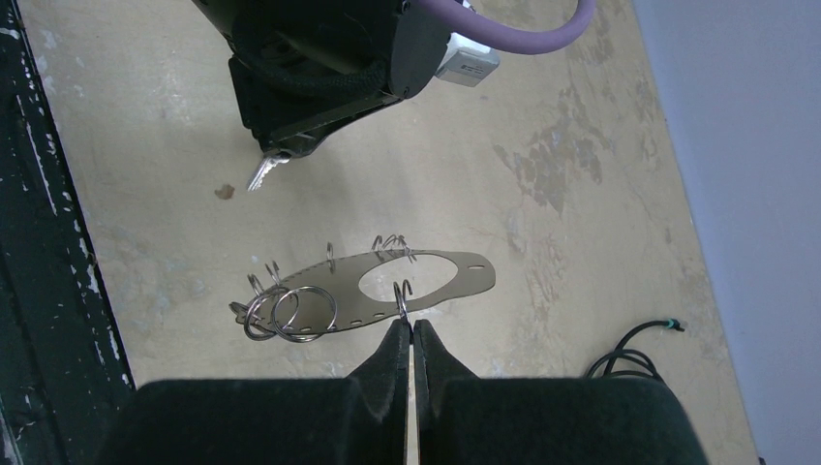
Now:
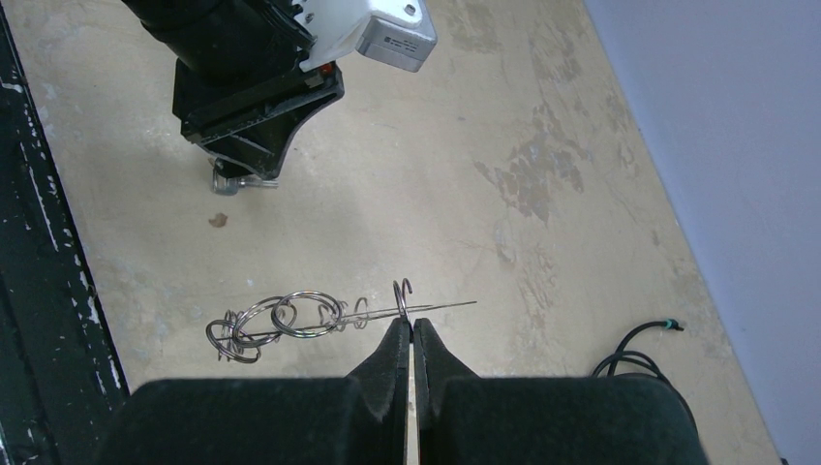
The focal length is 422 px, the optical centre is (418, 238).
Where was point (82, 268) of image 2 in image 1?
[82, 235]
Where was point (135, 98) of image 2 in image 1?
[140, 53]
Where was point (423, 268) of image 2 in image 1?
[432, 253]
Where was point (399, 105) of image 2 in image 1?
hidden
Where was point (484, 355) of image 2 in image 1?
[485, 344]
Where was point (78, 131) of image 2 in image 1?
[79, 86]
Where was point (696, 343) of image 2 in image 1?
[694, 344]
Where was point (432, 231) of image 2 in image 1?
[444, 215]
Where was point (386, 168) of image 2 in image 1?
[402, 146]
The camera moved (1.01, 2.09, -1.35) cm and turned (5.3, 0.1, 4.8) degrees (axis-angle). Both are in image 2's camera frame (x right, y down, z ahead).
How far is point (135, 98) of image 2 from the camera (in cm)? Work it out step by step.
Match in image 1: (140, 53)
Lens distortion: small
Without the rotation = (140, 53) rotated by (-5.3, -0.1, -4.8) degrees = (136, 120)
Parallax in y = 120 − 98 = 22 px
Pixels from centre = 120 − 238 = -118 px
Depth = (focal length × move down − pixels from centre × move ahead) ÷ parallax = (422 × 2.09 − (-118) × (-1.35)) ÷ 22 = (881.98 − 159.3) ÷ 22 = 722.68 ÷ 22 = 32.8 cm
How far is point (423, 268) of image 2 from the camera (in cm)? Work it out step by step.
Match in image 1: (432, 253)
Lens distortion: small
Without the rotation = (432, 253) rotated by (-5.3, -0.1, -4.8) degrees = (434, 291)
Parallax in y = 291 − 268 = 23 px
Pixels from centre = 291 − 238 = 53 px
Depth = (focal length × move down − pixels from centre × move ahead) ÷ parallax = (422 × 2.09 − 53 × (-1.35)) ÷ 23 = (881.98 − (-71.55)) ÷ 23 = 953.53 ÷ 23 = 41.5 cm
